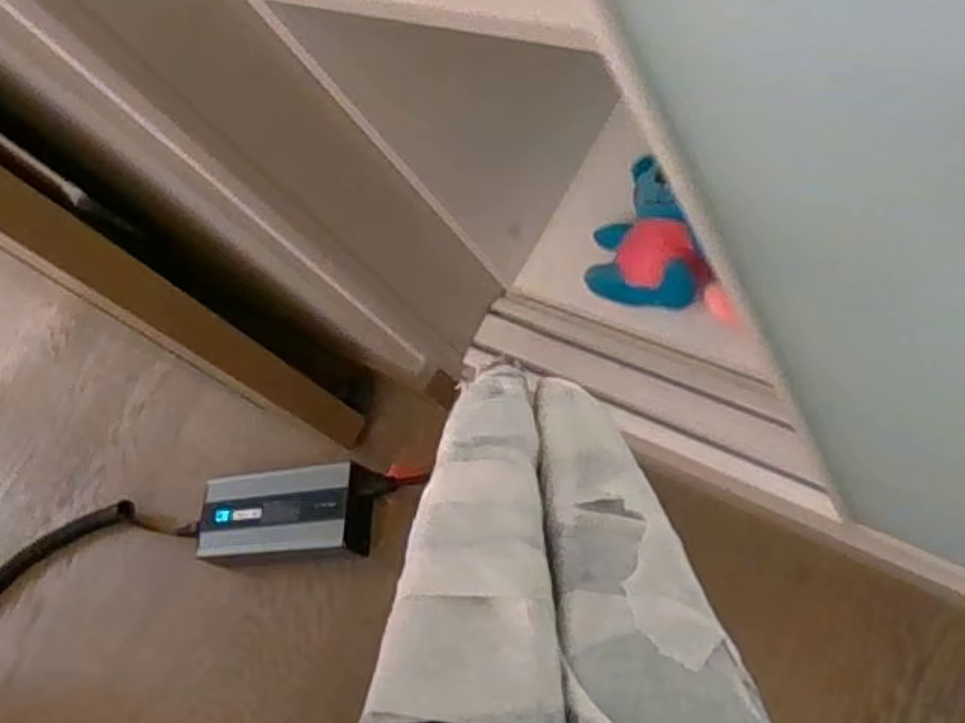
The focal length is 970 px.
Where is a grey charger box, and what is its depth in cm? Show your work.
Location: (289, 511)
Endpoints: (286, 470), (293, 558)
Size in pixels = √((293 − 286)² + (558 − 470)²) = 88 px
True size ≈ 11.1 cm
Depth = focal length × true size ÷ size in pixels = 970 × 11.1 ÷ 88 = 122.4 cm
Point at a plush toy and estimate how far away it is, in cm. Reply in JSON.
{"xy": [656, 275], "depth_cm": 92.0}
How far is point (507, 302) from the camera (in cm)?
108.8
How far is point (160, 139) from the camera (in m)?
0.762
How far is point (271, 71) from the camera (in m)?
0.773
